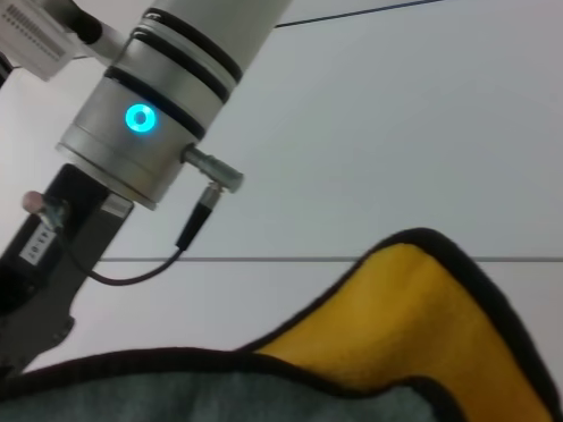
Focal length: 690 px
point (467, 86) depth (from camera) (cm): 72
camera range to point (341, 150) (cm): 73
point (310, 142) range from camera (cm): 75
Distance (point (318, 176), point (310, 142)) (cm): 5
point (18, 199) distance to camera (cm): 86
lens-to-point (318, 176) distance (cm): 71
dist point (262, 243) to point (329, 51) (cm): 28
